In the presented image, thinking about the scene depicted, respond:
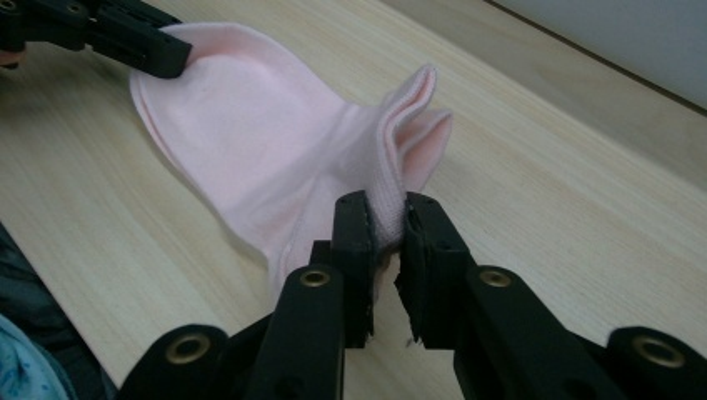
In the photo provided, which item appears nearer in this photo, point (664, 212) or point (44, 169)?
point (664, 212)

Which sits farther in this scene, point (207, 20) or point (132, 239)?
point (207, 20)

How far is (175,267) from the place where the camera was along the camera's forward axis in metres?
0.16

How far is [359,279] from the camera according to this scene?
0.246 ft

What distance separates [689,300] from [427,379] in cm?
11.0

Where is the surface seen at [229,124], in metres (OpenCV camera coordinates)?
(-0.061, -0.037, 0.179)

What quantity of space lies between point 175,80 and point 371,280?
0.536 ft

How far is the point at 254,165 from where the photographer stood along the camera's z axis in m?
0.17

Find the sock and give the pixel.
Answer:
(250, 142)

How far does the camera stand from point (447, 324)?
0.08 meters

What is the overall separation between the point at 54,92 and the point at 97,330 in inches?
5.53

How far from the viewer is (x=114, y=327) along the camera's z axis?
146mm

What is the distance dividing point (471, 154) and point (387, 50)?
7.9cm

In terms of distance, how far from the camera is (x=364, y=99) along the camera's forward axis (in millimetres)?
191

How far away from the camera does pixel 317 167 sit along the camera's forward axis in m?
0.17

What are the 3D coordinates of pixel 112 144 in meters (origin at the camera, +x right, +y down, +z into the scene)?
(-0.123, -0.028, 0.184)

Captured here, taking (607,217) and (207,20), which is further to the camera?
(207,20)

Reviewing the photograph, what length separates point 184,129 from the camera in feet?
0.59
